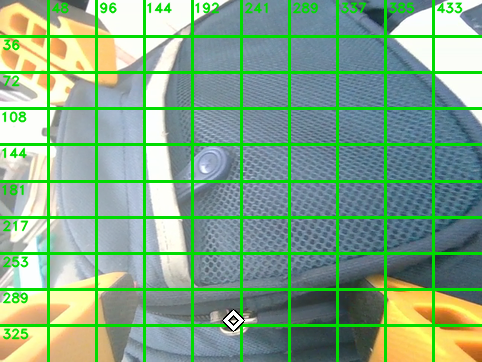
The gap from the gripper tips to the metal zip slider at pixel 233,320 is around one centimetre.
